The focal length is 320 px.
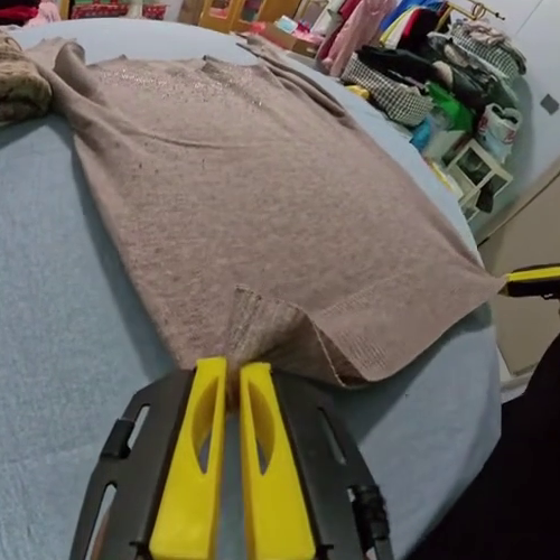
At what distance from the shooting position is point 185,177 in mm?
297

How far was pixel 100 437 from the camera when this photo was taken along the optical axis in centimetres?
13.8

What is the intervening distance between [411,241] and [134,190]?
32.7 cm

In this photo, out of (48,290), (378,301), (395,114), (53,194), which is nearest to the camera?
(48,290)

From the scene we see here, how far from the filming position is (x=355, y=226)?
361 mm

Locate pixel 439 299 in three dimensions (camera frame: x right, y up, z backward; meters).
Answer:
(0.189, -0.014, -0.356)

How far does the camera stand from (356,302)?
284 mm

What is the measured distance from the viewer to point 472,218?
1949 millimetres

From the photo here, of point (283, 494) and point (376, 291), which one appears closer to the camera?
point (283, 494)

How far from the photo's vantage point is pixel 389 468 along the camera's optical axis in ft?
0.659

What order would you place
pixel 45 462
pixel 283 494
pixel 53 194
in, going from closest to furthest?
pixel 283 494 < pixel 45 462 < pixel 53 194

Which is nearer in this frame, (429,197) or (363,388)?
(363,388)

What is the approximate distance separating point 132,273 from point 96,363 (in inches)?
2.78

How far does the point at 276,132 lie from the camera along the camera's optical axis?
43.5 centimetres

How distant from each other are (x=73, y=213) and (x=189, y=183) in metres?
0.111

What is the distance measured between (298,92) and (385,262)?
0.441 metres

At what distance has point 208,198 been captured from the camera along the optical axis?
29.0 centimetres

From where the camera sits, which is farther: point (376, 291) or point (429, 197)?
point (429, 197)

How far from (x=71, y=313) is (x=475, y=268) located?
532mm

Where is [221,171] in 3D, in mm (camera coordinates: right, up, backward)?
(-57, 114, -324)

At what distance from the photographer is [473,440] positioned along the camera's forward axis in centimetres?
26.2

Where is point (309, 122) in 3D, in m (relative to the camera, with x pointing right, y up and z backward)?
(0.055, 0.264, -0.511)
